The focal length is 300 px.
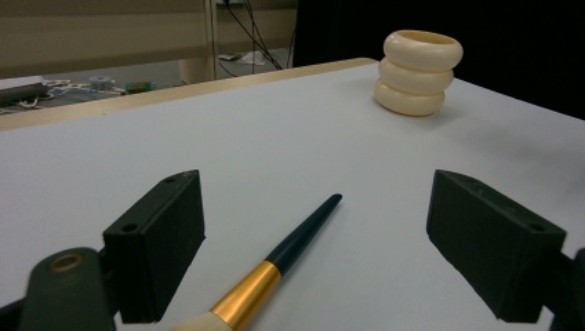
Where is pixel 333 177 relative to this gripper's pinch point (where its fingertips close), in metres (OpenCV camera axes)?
(0.031, 0.004, 0.187)

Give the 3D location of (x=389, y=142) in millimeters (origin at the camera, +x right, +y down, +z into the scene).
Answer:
(119, -28, 368)

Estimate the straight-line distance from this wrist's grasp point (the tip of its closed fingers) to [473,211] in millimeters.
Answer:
52

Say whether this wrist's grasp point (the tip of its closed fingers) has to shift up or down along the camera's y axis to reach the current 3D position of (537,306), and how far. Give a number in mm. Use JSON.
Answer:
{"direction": "down", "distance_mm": 25}

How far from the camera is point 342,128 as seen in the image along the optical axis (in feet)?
1.27

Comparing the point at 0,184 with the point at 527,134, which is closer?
the point at 0,184

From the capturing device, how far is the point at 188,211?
85mm

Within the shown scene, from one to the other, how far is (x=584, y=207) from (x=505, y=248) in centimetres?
33.0

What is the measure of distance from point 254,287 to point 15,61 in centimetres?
129.1

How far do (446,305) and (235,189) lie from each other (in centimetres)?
18.5

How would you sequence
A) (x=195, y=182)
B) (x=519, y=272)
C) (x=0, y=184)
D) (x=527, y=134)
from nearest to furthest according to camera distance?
(x=519, y=272) → (x=195, y=182) → (x=0, y=184) → (x=527, y=134)

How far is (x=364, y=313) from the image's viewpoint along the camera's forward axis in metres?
0.19

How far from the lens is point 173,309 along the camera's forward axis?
0.18 metres

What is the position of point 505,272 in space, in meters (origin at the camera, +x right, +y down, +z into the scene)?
(0.050, 0.025, 0.069)

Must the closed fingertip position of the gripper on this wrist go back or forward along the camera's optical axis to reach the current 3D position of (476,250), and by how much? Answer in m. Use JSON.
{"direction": "back", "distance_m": 0.035}

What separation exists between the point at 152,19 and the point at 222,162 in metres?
1.43

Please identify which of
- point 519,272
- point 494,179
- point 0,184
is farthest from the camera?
point 494,179

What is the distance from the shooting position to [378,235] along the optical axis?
9.55 inches

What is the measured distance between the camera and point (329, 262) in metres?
0.22

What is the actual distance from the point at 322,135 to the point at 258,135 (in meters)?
0.08

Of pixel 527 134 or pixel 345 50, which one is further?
pixel 345 50

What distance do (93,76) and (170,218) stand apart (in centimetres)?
194.6

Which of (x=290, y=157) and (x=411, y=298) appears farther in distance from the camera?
(x=290, y=157)

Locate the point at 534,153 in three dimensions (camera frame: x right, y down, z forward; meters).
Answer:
(0.305, -0.015, 0.374)

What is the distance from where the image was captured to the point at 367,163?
12.86 inches

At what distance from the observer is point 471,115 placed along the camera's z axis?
0.46 metres

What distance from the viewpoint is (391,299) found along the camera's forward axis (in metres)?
0.20
